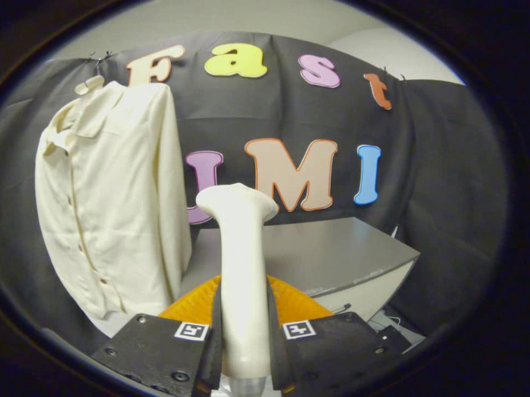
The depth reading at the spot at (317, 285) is 10.4 inches.
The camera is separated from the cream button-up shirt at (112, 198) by 7.8 inches.
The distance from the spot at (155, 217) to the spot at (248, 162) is 16.4 inches.
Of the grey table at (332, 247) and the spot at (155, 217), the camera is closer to the spot at (155, 217).
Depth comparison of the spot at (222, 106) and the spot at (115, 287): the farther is the spot at (222, 106).
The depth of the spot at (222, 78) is 19.8 inches.
